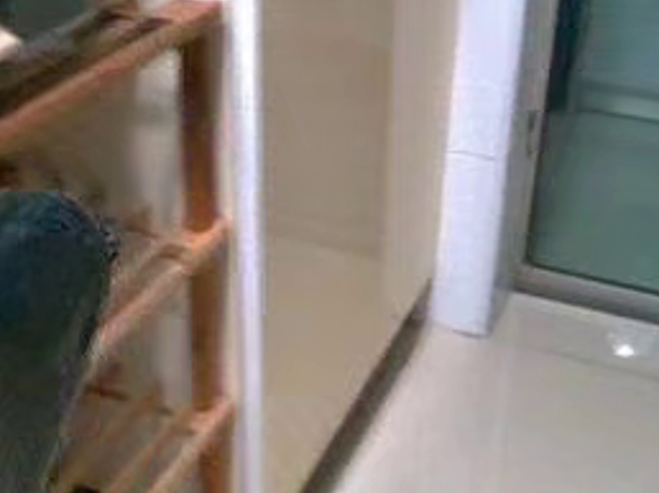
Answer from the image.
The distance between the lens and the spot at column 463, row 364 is 51.4 in.
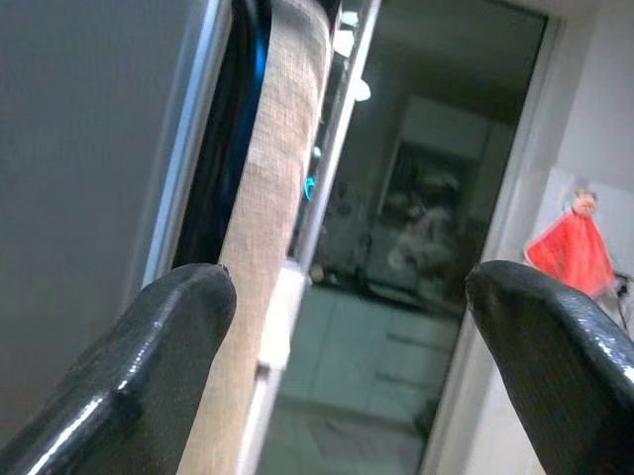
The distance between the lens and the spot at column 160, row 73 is 5.3 in.
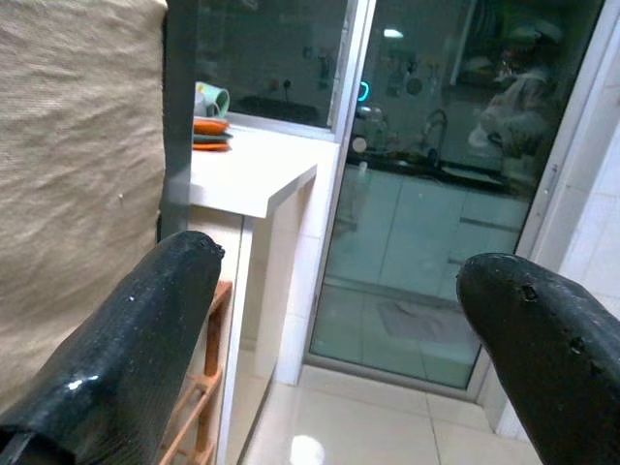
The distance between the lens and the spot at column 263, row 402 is 45.7 in.
